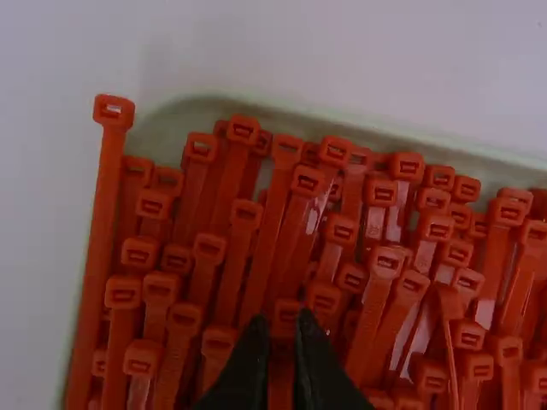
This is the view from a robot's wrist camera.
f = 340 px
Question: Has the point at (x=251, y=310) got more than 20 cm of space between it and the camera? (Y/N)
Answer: N

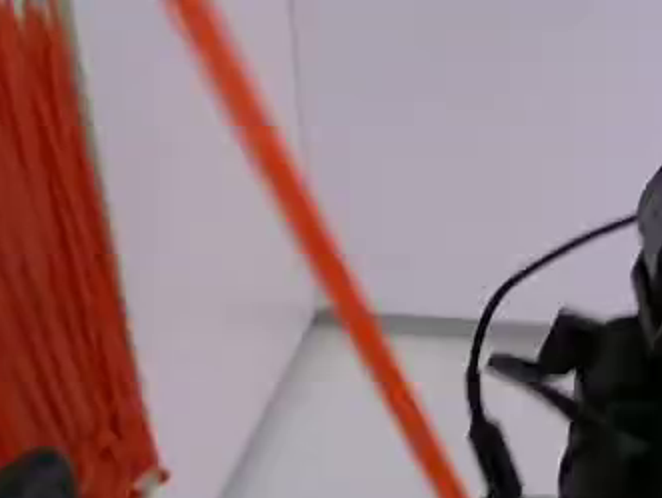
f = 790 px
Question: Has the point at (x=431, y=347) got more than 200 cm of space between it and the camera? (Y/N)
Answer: N

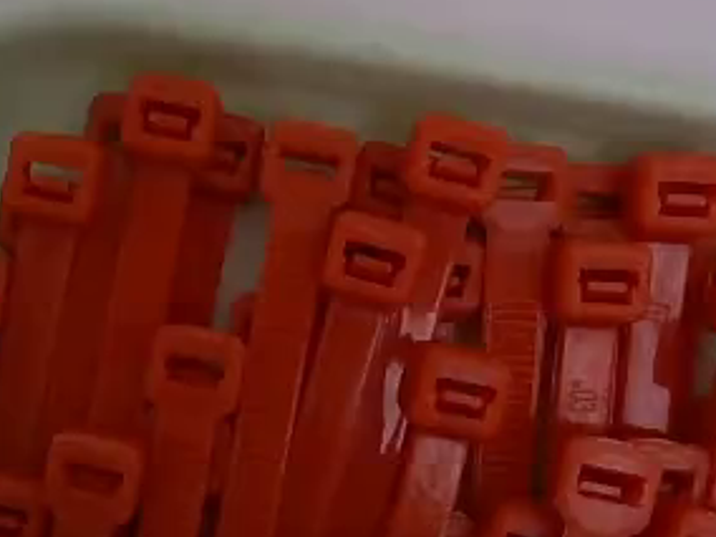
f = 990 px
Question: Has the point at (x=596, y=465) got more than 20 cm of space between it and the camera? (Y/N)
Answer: N

